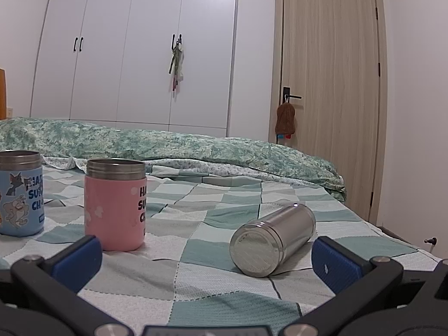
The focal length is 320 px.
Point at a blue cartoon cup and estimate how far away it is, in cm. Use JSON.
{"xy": [15, 173], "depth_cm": 36.9}
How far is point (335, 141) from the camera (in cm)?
228.7
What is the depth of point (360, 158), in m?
2.27
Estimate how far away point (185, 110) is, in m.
2.39
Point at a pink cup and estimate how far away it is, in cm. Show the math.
Location: (114, 182)
Endpoints: (84, 205), (145, 205)
Span in the image = 145 − 84 = 61 px
Real span ≈ 7.8 cm
Depth = focal length × real span ÷ span in the image = 320 × 7.8 ÷ 61 = 40.9 cm
